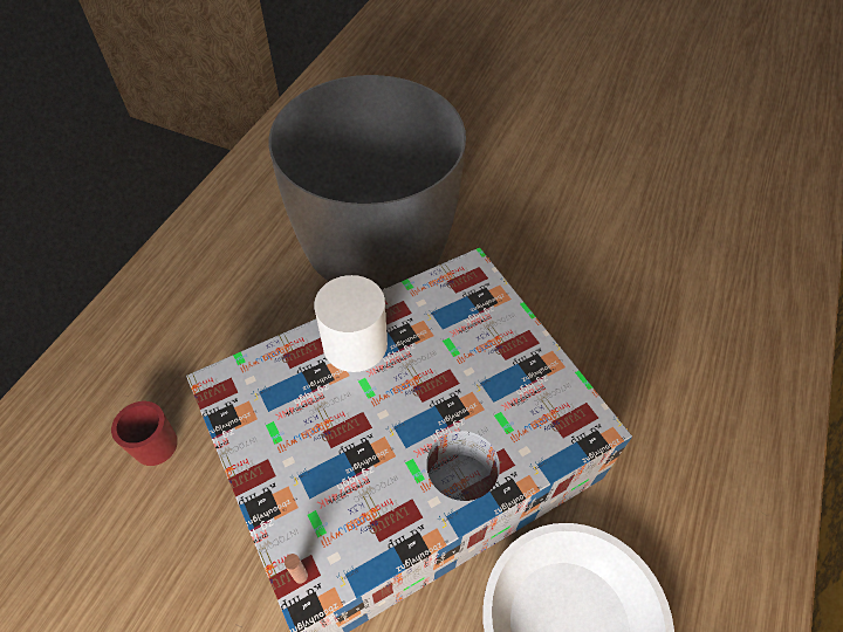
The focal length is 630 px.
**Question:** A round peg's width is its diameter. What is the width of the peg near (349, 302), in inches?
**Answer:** ~1.6 inches

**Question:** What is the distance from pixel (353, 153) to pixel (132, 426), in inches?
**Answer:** ~11.5 inches

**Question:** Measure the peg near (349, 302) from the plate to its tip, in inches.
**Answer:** ~1.8 inches

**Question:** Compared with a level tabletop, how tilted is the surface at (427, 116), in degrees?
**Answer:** ~89 degrees

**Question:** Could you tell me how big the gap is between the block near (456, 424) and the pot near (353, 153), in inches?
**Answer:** ~1.3 inches

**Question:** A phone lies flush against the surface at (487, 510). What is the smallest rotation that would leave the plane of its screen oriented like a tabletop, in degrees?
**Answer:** ~1 degree

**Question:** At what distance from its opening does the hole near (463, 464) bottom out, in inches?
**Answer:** ~1.4 inches

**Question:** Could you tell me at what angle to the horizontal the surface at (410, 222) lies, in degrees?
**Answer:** ~89 degrees

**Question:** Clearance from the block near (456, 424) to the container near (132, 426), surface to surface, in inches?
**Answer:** ~1.0 inches

